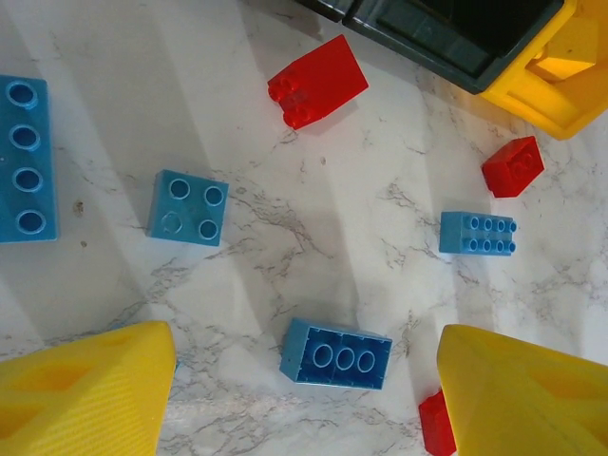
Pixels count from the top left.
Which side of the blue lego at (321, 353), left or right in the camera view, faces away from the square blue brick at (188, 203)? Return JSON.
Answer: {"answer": "right"}
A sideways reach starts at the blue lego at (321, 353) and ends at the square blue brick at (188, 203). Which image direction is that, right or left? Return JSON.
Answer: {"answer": "left"}
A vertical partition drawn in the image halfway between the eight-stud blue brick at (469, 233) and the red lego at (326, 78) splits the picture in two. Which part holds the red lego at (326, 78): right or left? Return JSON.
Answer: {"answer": "left"}
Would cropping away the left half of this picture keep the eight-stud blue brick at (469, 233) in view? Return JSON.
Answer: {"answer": "yes"}
